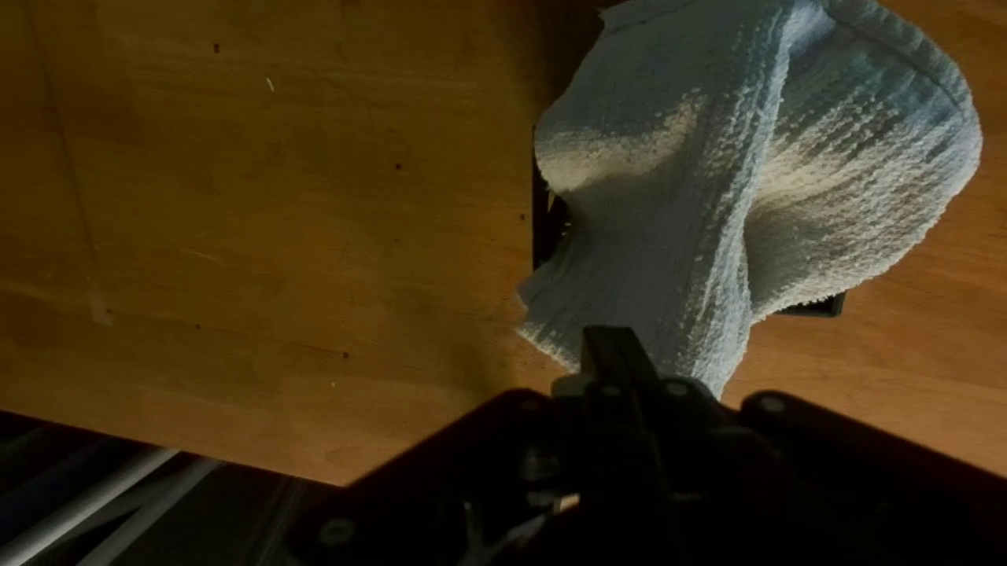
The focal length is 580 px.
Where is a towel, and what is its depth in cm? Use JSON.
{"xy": [760, 138], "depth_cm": 19.5}
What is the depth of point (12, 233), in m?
0.497
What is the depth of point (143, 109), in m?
0.419
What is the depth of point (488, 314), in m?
0.441
